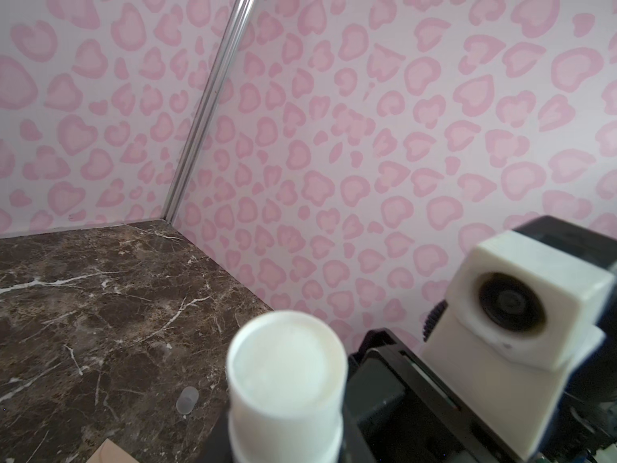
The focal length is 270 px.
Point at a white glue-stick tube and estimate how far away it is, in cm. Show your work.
Pixel: (286, 364)
Edges: (229, 396), (343, 396)
Size in pixels = 343 − 229 = 114 px
True size ≈ 2.1 cm
Depth = focal length × true size ÷ size in pixels = 270 × 2.1 ÷ 114 = 5.0 cm
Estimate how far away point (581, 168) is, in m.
0.510
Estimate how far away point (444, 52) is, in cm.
56.6
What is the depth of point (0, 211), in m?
0.488
